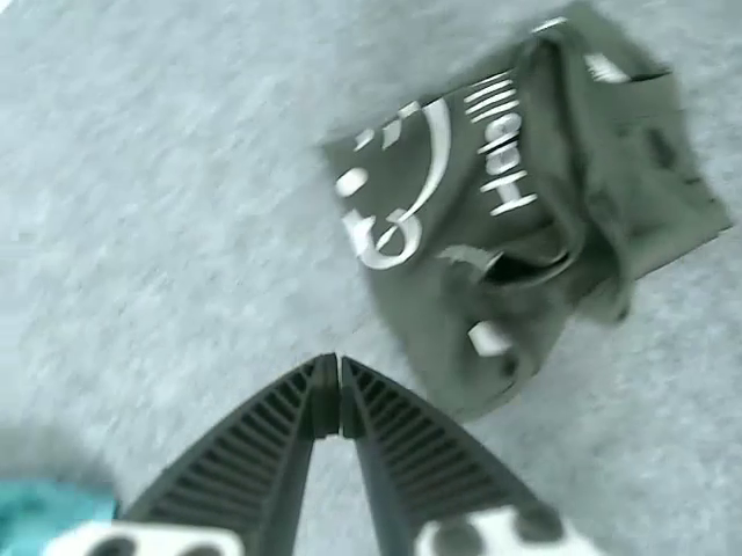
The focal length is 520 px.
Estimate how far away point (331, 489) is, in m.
0.29
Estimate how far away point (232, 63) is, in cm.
30.5
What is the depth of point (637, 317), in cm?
26.6
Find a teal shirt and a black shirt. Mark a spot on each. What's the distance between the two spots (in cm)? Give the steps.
Teal shirt: pixel (46, 509), depth ≈ 27.8 cm
Black shirt: pixel (521, 220), depth ≈ 26.0 cm
Gap in the image plane ≈ 29.0 cm
Depth gap = 27.8 - 26.0 = 1.8 cm
Total distance = √(gap in the image plane² + depth gap²) = √(29.0² + 1.8²) = 29.1 cm
